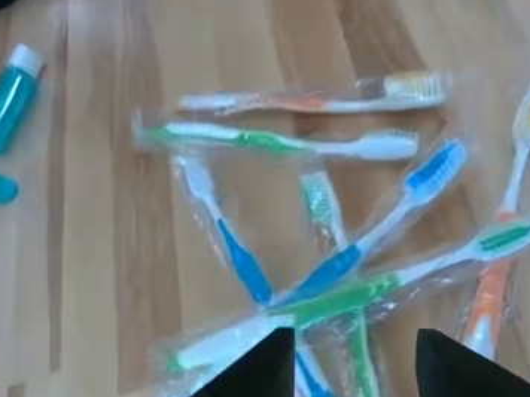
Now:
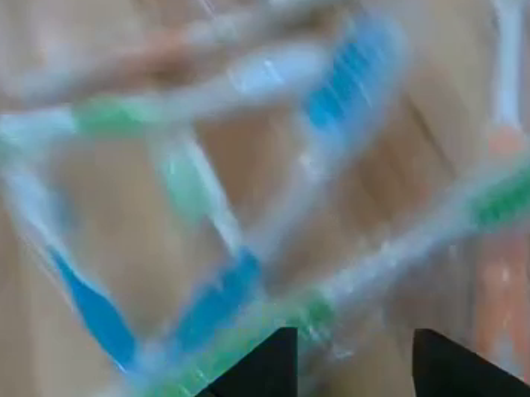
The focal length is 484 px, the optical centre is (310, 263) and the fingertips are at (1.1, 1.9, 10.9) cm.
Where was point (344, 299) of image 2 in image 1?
[403, 282]
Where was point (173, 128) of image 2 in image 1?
[309, 161]
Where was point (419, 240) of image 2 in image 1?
[449, 257]
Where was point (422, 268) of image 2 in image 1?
[449, 272]
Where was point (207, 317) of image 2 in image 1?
[320, 279]
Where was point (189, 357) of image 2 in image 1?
[304, 302]
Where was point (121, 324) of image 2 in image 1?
[263, 274]
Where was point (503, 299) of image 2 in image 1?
[489, 295]
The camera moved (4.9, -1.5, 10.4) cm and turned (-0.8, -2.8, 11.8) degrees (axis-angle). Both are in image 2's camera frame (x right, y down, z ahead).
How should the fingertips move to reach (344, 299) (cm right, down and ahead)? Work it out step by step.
In image 1: (403, 282)
Lens distortion: small
Corrected for the turn = (403, 282) rotated by (0.8, 2.8, -11.8) degrees = (429, 253)
Shift in x = 429 − 344 = 85 px
Pixels from centre = 429 − 310 = 119 px
Depth = (focal length × move right − pixels from centre × move ahead) / shift = (484 × 4.9 − 119 × 10.4) / 85 = (2371.6 − 1237.6) / 85 = 1134 / 85 = 13.3 cm
Right of the camera = (x − centre x) × depth / focal length = (344 − 310) × 13.3 / 484 = 0.9 cm
Down from the camera = (y − centre y) × depth / focal length = (299 − 263) × 13.3 / 484 = 1.0 cm
Offset = (right, down, depth) − fingertips = (0.9, 1.0, 13.3) − (1.1, 1.9, 10.9) = (-0.2, -0.9, 2.4) cm
If I closed now, would that point be between the fingertips? no
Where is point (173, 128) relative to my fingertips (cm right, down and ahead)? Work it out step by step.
In image 1: (309, 161)
Lens distortion: small
Corrected for the turn = (309, 161) rotated by (0.8, 2.8, -11.8) degrees = (311, 154)
Shift in x = 311 − 173 = 138 px
Pixels from centre = 311 − 310 = 1 px
Depth = (focal length × move right − pixels from centre × move ahead) / shift = (484 × 4.9 − 1 × 10.4) / 138 = (2371.6 − 10.4) / 138 = 2361.2 / 138 = 17.1 cm
Right of the camera = (x − centre x) × depth / focal length = (173 − 310) × 17.1 / 484 = -4.8 cm
Down from the camera = (y − centre y) × depth / focal length = (128 − 263) × 17.1 / 484 = -4.8 cm
Offset = (right, down, depth) − fingertips = (-4.8, -4.8, 17.1) − (1.1, 1.9, 10.9) = (-5.9, -6.7, 6.2) cm
If I closed now, would that point be between the fingertips? no
